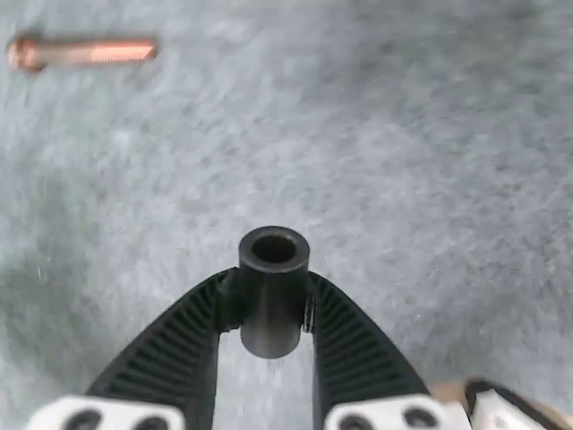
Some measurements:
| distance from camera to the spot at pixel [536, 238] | 203 millimetres |
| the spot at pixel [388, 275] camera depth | 219 millimetres |
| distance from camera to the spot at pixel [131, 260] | 239 millimetres |
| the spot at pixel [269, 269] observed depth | 105 millimetres |
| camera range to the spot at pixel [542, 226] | 201 millimetres |
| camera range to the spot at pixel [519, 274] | 208 millimetres |
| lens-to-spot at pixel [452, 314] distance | 218 millimetres |
